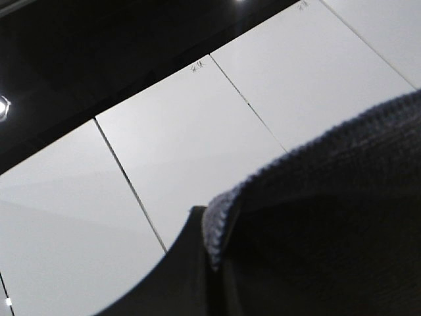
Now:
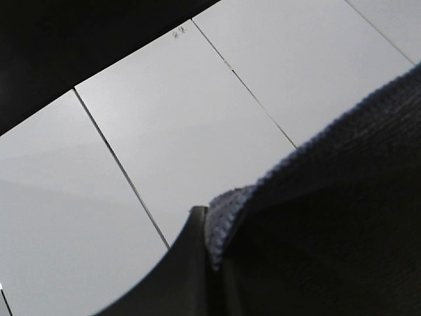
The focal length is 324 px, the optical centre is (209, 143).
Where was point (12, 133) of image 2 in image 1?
[33, 159]
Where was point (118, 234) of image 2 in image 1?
[130, 264]
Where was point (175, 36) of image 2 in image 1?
[194, 70]
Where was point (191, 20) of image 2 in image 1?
[209, 55]
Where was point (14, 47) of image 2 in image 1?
[37, 71]
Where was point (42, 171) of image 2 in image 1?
[59, 197]
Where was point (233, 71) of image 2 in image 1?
[248, 104]
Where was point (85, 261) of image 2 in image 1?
[96, 290]
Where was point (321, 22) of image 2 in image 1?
[336, 60]
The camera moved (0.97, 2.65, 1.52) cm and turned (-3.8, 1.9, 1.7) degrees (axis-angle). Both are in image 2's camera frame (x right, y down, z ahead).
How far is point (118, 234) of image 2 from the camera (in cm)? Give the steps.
Match in image 1: (130, 264)
Lens distortion: small
Without the rotation = (130, 264) rotated by (3.8, -1.9, -1.7) degrees = (124, 243)
Parallax in y = 243 - 234 = 9 px, too small to triangulate
Depth: about 77.8 cm
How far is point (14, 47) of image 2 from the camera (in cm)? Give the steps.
Match in image 1: (37, 71)
Lens distortion: small
Without the rotation = (37, 71) rotated by (3.8, -1.9, -1.7) degrees = (17, 52)
Parallax in y = 52 - 47 = 5 px, too small to triangulate
Depth: about 251.0 cm
